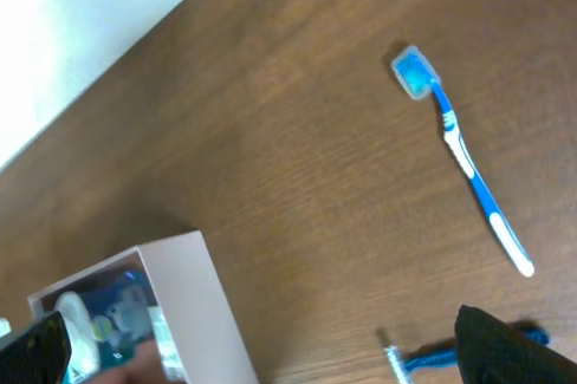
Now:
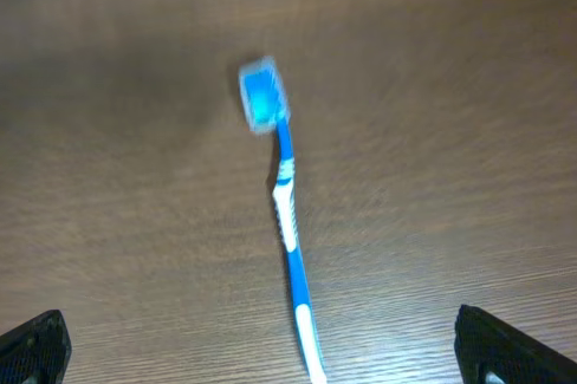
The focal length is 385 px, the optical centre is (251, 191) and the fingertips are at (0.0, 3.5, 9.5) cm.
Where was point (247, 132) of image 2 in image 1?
[411, 101]
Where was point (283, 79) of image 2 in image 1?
[426, 53]
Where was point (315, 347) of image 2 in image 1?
[515, 245]
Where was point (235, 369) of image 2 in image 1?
[455, 272]
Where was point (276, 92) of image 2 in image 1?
[423, 67]
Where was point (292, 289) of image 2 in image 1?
[482, 205]
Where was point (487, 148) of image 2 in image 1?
out of view
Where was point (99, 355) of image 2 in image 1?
[355, 279]
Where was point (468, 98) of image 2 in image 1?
out of view
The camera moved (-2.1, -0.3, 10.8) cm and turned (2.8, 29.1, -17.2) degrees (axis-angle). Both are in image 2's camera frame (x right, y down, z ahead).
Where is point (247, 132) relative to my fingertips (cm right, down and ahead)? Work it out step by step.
Match in image 1: (411, 101)
Lens distortion: small
With the camera's turn undone = (411, 101) rotated by (-2.8, -29.1, 17.2) degrees = (224, 146)
Shift in x = 224 − 247 = -23 px
Pixels from centre = 224 − 251 = -27 px
Depth = (focal length × move right − pixels from centre × move ahead) ÷ shift = (385 × (-2.1) − (-27) × 10.8) ÷ (-23) = (-808.5 − (-291.6)) ÷ (-23) = -516.9 ÷ (-23) = 22.5 cm
Right of the camera = (x − centre x) × depth ÷ focal length = (247 − 251) × 22.5 ÷ 385 = -0.2 cm
Down from the camera = (y − centre y) × depth ÷ focal length = (132 − 191) × 22.5 ÷ 385 = -3.4 cm
Offset = (right, down, depth) − fingertips = (-0.2, -3.4, 22.5) − (0.0, 3.5, 9.5) = (-0.2, -6.9, 13.0) cm
Between the fingers? no
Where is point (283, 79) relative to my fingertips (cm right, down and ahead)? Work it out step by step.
Match in image 1: (426, 53)
Lens distortion: small, but the shift is too small to rely on once the turn is undone
Depth by eye ≈ 23.4 cm
Right of the camera = (x − centre x) × depth ÷ focal length = (283 − 251) × 23.4 ÷ 385 = 1.9 cm
Down from the camera = (y − centre y) × depth ÷ focal length = (79 − 191) × 23.4 ÷ 385 = -6.8 cm
Offset = (right, down, depth) − fingertips = (1.9, -6.8, 23.4) − (0.0, 3.5, 9.5) = (1.9, -10.3, 13.9) cm
Between the fingers? no
